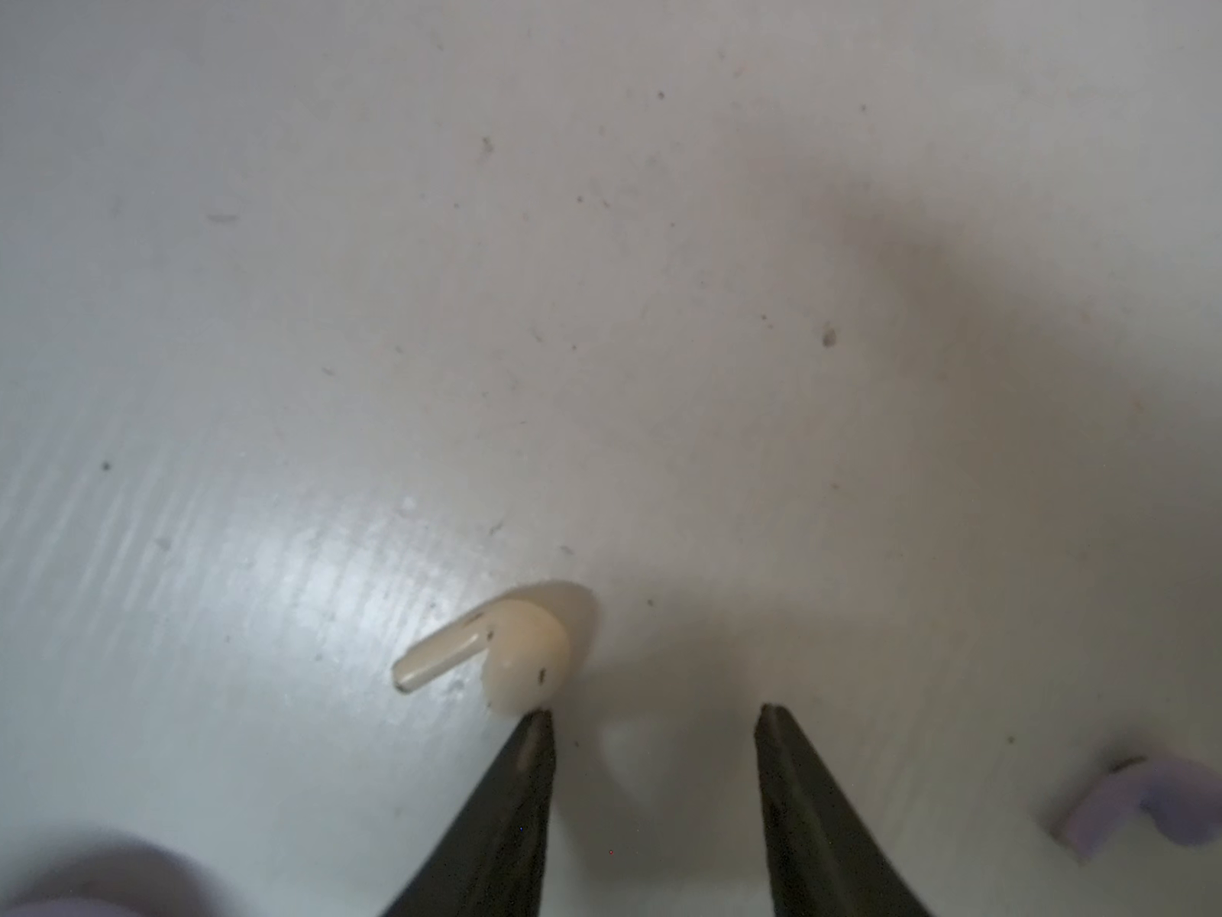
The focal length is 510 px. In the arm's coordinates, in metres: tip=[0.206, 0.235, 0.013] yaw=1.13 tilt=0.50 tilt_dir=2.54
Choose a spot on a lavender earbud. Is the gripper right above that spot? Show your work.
Lavender earbud: at (1166, 801)
Spot straight below the gripper: (649, 722)
Gap right in the picture ~ 0.103 m
Gap up in the picture ~ -0.017 m
Picture right, in the arm's axes = (cos(yaw), sin(yaw)) = (cos(1.13), sin(1.13)) = (0.427, 0.904)
Picture up, in the arm's axes = (-sin(yaw), cos(yaw)) = (-0.904, 0.427)
Move = gap right * picture right + gap up * picture up = 0.103 * (0.427, 0.904) + (-0.017) * (-0.904, 0.427) = (0.059, 0.086) m
Goal = tip + move = (0.206, 0.235) + (0.059, 0.086) = (0.265, 0.321) m
Length of the move = sqrt(0.059**2 + 0.086**2) = 0.104 m
Lined up (within 0.02 m)? 0.104 >= 0.02, so no
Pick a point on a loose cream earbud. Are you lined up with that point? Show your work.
Loose cream earbud: at (517, 643)
Spot straight below the gripper: (649, 722)
Gap right in the picture ~ -0.026 m
Gap up in the picture ~ 0.017 m
Picture right, in the arm's axes = (cos(yaw), sin(yaw)) = (cos(1.13), sin(1.13)) = (0.427, 0.904)
Picture up, in the arm's axes = (-sin(yaw), cos(yaw)) = (-0.904, 0.427)
Move = gap right * picture right + gap up * picture up = -0.026 * (0.427, 0.904) + 0.017 * (-0.904, 0.427) = (-0.026, -0.016) m
Goal = tip + move = (0.206, 0.235) + (-0.026, -0.016) = (0.180, 0.219) m
Length of the move = sqrt((-0.026)**2 + (-0.016)**2) = 0.031 m
Lined up (within 0.02 m)? 0.031 >= 0.02, so no
